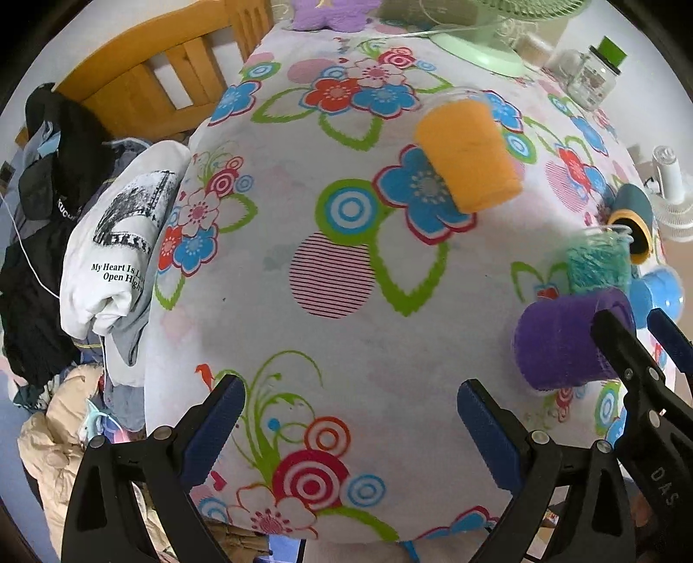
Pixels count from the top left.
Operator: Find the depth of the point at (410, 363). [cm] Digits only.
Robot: 16.8
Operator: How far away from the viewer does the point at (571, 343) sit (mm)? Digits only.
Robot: 112
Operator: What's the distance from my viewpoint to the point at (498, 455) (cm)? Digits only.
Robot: 6.9
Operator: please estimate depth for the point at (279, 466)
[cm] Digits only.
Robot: 15.3
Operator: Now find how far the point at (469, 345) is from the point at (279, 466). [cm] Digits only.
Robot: 15.7
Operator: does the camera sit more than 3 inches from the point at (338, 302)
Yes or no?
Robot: Yes
